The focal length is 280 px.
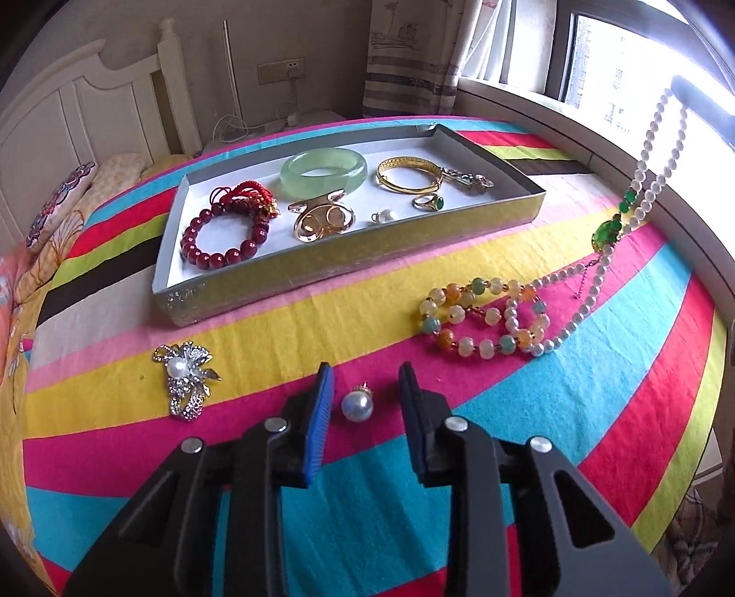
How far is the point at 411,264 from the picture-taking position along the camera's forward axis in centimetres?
17.7

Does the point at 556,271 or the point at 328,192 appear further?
the point at 328,192

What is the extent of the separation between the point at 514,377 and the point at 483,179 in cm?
17.9

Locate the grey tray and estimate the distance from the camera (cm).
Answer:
(346, 249), 15.4 cm

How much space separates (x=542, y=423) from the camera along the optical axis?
11.2 cm

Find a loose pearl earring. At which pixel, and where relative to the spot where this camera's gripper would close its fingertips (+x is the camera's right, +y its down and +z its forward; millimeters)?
(357,407), offset (-3, 9, -18)

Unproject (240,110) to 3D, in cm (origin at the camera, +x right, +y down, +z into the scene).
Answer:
(-43.9, -67.1, 75.4)

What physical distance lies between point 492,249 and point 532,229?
0.060 meters

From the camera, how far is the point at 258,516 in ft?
0.145

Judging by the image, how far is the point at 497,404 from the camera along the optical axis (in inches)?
4.76

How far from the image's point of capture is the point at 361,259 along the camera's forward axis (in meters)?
0.165

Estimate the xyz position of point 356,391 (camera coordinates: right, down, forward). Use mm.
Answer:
(-4, 39, 118)

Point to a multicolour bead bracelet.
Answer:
(483, 317)

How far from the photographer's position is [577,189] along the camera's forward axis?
272 mm

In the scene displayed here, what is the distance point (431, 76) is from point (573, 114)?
1.374ft

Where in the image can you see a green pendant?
(607, 234)

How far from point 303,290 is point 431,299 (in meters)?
0.074

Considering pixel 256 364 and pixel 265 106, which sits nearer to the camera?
pixel 256 364

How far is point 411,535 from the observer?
0.086 m

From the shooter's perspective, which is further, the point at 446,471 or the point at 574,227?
the point at 574,227

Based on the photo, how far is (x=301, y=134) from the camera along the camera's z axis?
1.128ft
